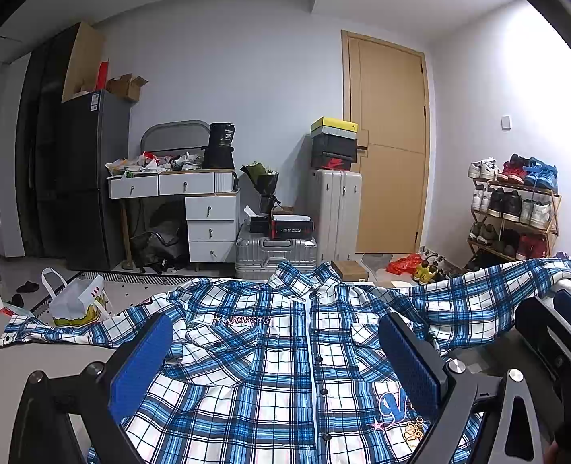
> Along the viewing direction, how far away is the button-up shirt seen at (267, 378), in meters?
0.35 meters
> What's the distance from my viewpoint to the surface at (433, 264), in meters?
1.76 meters
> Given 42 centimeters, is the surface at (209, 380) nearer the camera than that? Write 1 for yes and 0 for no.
1
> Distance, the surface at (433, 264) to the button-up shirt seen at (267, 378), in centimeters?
187 centimeters
